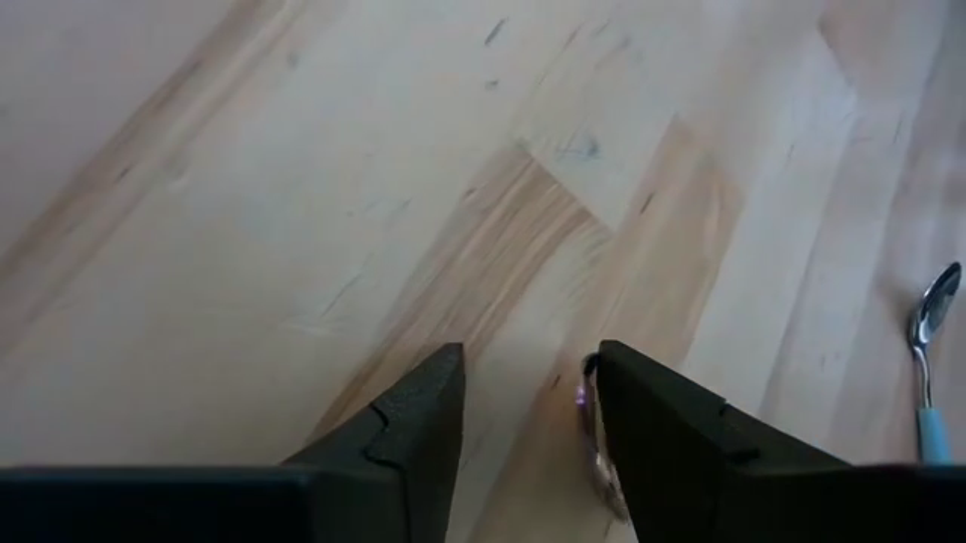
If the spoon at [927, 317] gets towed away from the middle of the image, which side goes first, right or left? Right.
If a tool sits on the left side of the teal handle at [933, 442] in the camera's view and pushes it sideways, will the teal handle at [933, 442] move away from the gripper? Yes.
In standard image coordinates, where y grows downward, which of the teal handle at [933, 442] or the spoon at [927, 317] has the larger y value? The teal handle.
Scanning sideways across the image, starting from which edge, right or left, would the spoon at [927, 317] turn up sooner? Right.
